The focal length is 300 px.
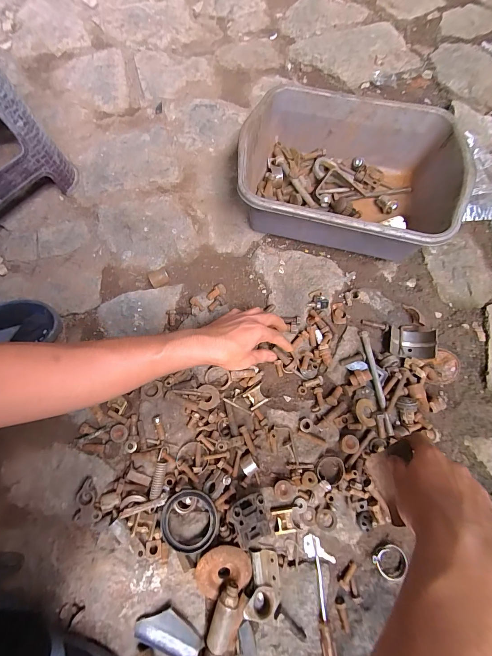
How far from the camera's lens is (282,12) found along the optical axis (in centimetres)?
73.6

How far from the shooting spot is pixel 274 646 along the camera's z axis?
1.249 feet

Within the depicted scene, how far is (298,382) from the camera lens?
478 millimetres

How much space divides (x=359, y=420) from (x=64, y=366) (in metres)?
0.393

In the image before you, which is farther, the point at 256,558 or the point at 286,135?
the point at 286,135

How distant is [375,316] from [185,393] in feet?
1.104

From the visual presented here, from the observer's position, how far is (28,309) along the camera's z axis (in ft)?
1.523

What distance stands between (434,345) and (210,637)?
1.596ft

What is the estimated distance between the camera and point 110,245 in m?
0.525

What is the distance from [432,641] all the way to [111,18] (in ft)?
3.681

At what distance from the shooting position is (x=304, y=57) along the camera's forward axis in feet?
2.218

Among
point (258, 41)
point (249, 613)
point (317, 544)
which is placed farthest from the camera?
point (258, 41)

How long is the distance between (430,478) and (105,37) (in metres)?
1.043

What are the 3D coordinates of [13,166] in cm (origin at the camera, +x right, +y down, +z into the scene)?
(-37.3, -25.9, 45.6)

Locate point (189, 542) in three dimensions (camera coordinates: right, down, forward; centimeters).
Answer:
(-7.6, 28.2, 40.2)

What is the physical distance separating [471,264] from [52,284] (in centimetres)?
72.7

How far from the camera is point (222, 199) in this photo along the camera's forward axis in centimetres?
57.6

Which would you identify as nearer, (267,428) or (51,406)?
(51,406)

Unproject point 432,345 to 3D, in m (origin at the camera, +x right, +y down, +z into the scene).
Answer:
(0.287, 0.026, 0.480)

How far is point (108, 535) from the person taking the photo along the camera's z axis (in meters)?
0.405

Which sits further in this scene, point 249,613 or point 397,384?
point 397,384

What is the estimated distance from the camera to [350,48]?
0.652 meters

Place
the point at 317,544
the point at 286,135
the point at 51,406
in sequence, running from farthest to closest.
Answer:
1. the point at 286,135
2. the point at 317,544
3. the point at 51,406
